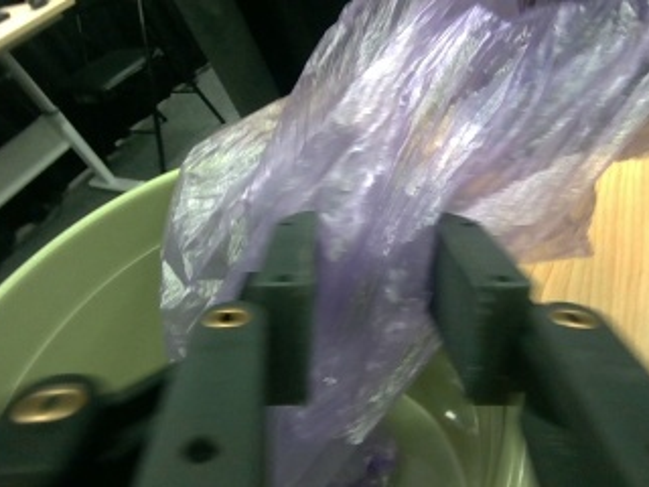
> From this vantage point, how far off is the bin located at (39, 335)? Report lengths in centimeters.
Approximately 20.3 cm
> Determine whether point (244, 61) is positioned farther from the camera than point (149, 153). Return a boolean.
False
